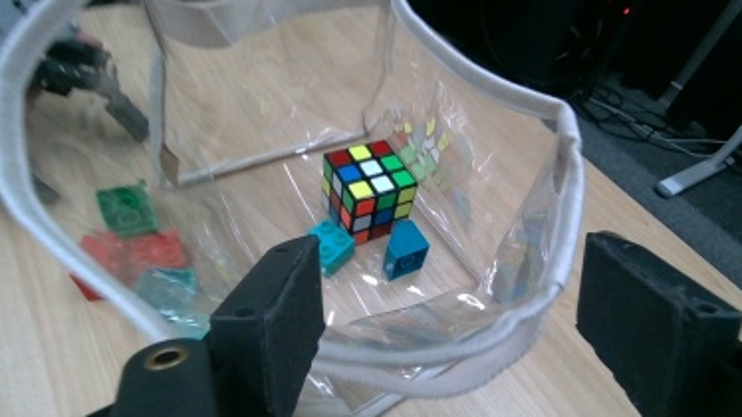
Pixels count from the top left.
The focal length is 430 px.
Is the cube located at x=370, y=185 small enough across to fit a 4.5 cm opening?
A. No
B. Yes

A

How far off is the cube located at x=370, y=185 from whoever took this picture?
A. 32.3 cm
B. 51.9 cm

A

